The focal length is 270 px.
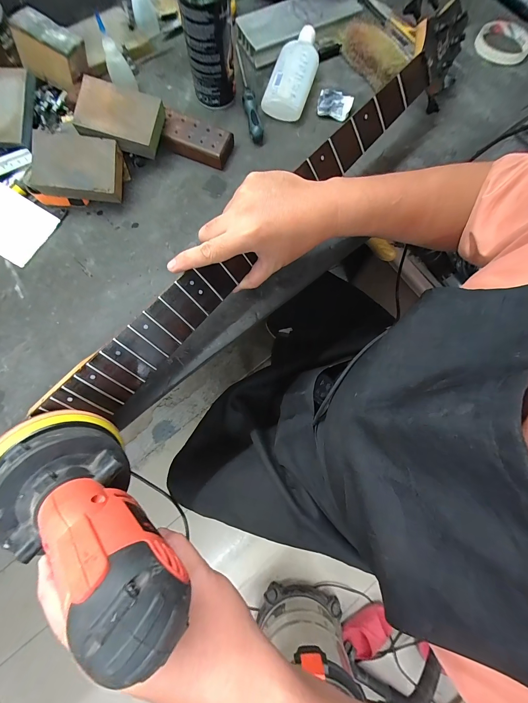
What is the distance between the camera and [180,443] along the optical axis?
1067 mm

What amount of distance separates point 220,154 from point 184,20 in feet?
0.498

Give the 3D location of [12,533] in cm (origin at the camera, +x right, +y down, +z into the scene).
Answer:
(-20.5, 14.9, 22.0)

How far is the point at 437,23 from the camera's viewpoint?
34.9 cm

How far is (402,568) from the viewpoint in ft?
0.669

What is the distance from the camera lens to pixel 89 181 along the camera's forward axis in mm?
352

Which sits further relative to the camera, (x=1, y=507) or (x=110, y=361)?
(x=110, y=361)

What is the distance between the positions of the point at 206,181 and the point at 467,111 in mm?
430

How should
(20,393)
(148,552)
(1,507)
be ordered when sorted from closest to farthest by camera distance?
(148,552)
(1,507)
(20,393)

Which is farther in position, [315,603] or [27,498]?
[315,603]

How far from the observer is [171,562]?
17.1 centimetres

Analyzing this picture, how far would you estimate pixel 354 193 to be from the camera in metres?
0.290

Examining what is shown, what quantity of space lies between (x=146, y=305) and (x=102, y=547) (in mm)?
275

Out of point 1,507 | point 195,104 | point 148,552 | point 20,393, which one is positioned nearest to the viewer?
point 148,552

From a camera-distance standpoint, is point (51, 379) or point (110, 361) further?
point (51, 379)

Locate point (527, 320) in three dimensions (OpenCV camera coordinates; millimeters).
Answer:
(192, -22, 197)

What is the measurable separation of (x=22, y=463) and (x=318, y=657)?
0.835 meters

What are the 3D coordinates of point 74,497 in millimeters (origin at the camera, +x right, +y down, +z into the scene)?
(-146, 112, 207)

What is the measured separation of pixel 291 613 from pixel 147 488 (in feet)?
2.034

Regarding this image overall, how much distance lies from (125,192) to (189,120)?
5.61 inches

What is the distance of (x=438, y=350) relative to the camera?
238mm

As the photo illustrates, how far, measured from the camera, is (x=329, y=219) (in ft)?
0.945

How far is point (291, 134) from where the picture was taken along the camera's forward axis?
0.422 metres
